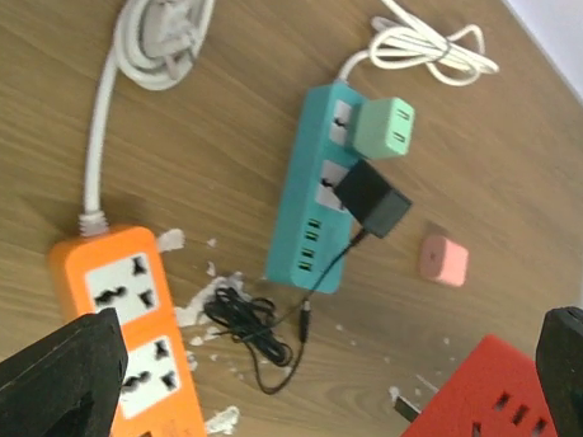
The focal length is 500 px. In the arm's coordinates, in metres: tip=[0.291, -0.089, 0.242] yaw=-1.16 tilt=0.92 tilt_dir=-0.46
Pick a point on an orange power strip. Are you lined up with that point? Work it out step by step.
Orange power strip: pixel (113, 271)
Spot straight below the gripper: (20, 261)
Offset right in the image ~ 0.037 m
Offset up in the image ~ -0.005 m
Image right, in the arm's axes = (cos(yaw), sin(yaw)) = (cos(-1.16), sin(-1.16)) = (0.399, -0.917)
Image up, in the arm's axes = (-sin(yaw), cos(yaw)) = (0.917, 0.399)
Move = offset right * image right + offset up * image up = 0.037 * (0.399, -0.917) + (-0.005) * (0.917, 0.399) = (0.010, -0.036) m
Goal = tip + move = (0.291, -0.089) + (0.010, -0.036) = (0.301, -0.125) m
Distance to move = sqrt(0.010**2 + (-0.036)**2) = 0.037 m
Lined up (within 0.02 m)? 0.037 >= 0.02, so no
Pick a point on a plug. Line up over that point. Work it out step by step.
Plug: pixel (375, 202)
Spot straight below the gripper: (20, 261)
Offset right in the image ~ 0.192 m
Offset up in the image ~ 0.030 m
Image right, in the arm's axes = (cos(yaw), sin(yaw)) = (cos(-1.16), sin(-1.16)) = (0.399, -0.917)
Image up, in the arm's axes = (-sin(yaw), cos(yaw)) = (0.917, 0.399)
Move = offset right * image right + offset up * image up = 0.192 * (0.399, -0.917) + 0.030 * (0.917, 0.399) = (0.104, -0.164) m
Goal = tip + move = (0.291, -0.089) + (0.104, -0.164) = (0.395, -0.253) m
Distance to move = sqrt(0.104**2 + (-0.164)**2) = 0.194 m
Lined up to begin with (within 0.02 m)? 0.194 >= 0.02, so no
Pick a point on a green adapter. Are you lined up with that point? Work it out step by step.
Green adapter: pixel (384, 125)
Spot straight below the gripper: (20, 261)
Offset right in the image ~ 0.211 m
Offset up in the image ~ 0.086 m
Image right, in the arm's axes = (cos(yaw), sin(yaw)) = (cos(-1.16), sin(-1.16)) = (0.399, -0.917)
Image up, in the arm's axes = (-sin(yaw), cos(yaw)) = (0.917, 0.399)
Move = offset right * image right + offset up * image up = 0.211 * (0.399, -0.917) + 0.086 * (0.917, 0.399) = (0.163, -0.159) m
Goal = tip + move = (0.291, -0.089) + (0.163, -0.159) = (0.454, -0.248) m
Distance to move = sqrt(0.163**2 + (-0.159)**2) = 0.228 m
Lined up (within 0.02 m)? 0.228 >= 0.02, so no
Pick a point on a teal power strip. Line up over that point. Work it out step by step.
Teal power strip: pixel (313, 226)
Spot straight below the gripper: (20, 261)
Offset right in the image ~ 0.179 m
Offset up in the image ~ 0.014 m
Image right, in the arm's axes = (cos(yaw), sin(yaw)) = (cos(-1.16), sin(-1.16)) = (0.399, -0.917)
Image up, in the arm's axes = (-sin(yaw), cos(yaw)) = (0.917, 0.399)
Move = offset right * image right + offset up * image up = 0.179 * (0.399, -0.917) + 0.014 * (0.917, 0.399) = (0.084, -0.159) m
Goal = tip + move = (0.291, -0.089) + (0.084, -0.159) = (0.375, -0.248) m
Distance to move = sqrt(0.084**2 + (-0.159)**2) = 0.180 m
Lined up to begin with (within 0.02 m)? 0.180 >= 0.02, so no
